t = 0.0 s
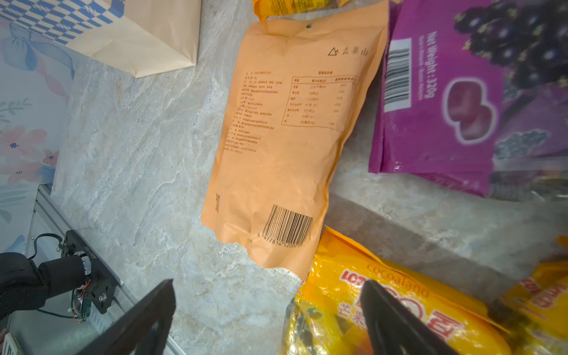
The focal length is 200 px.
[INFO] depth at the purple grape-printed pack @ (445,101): 13.0cm.
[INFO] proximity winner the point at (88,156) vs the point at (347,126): The point at (347,126).
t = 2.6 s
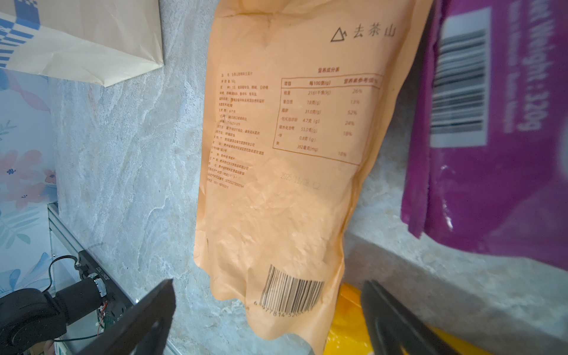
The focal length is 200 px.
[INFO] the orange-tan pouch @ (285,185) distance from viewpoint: 14.7cm.
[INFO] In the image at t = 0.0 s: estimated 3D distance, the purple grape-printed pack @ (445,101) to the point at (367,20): 11.2cm.
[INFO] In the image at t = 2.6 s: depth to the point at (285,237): 14.2cm.
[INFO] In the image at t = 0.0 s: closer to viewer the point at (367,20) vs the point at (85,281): The point at (367,20).
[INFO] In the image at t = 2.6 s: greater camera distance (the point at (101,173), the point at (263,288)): The point at (101,173).
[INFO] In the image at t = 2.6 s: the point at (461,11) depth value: 7.5cm.
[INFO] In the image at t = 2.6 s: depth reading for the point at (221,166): 18.6cm.
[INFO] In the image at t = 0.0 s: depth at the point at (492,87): 12.1cm.
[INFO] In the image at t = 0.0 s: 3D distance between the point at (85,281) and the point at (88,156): 24.2cm.
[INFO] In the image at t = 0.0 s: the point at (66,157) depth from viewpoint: 47.8cm.
